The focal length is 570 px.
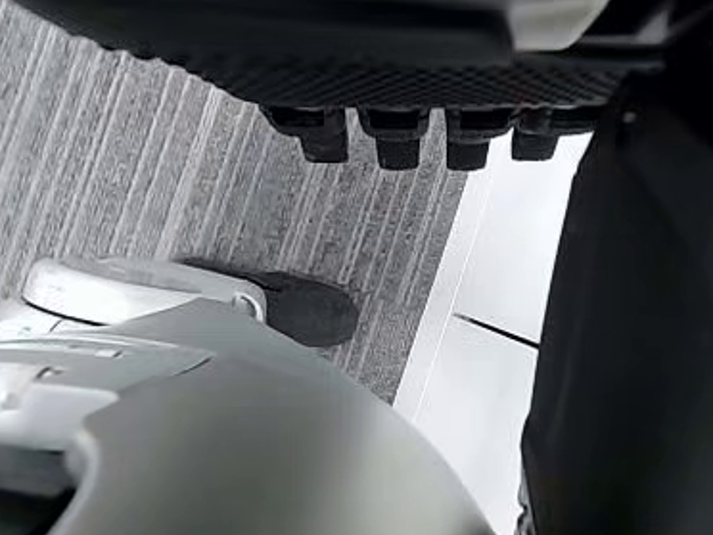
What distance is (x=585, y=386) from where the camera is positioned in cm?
5.8

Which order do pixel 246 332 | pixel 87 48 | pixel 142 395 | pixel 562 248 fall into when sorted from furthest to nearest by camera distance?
pixel 87 48, pixel 246 332, pixel 142 395, pixel 562 248

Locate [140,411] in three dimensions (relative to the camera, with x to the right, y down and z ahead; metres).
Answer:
(-0.029, 0.020, 0.083)

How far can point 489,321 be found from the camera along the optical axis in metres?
0.45

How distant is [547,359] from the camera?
69 millimetres

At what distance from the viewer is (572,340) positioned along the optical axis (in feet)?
0.20

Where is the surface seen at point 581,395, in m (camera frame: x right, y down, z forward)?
(0.024, 0.014, 0.059)

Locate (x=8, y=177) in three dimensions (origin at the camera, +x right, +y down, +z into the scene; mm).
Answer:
(-320, -84, 572)

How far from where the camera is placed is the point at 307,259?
0.61 metres

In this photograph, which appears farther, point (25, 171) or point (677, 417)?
point (25, 171)

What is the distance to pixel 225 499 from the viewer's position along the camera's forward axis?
0.220 feet

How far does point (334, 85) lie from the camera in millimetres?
80

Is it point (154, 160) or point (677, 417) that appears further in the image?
point (154, 160)

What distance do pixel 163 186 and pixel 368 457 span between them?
552 mm

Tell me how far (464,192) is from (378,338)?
0.612 feet

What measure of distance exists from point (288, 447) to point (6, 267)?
0.59 metres

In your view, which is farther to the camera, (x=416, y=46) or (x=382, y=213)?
(x=382, y=213)

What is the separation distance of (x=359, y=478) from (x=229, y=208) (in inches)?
21.42

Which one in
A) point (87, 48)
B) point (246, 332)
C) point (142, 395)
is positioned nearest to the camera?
point (142, 395)

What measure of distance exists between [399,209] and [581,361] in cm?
56.8

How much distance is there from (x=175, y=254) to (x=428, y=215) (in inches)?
10.39

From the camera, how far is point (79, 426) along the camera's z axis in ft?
0.26

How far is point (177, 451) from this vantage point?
7.4 centimetres
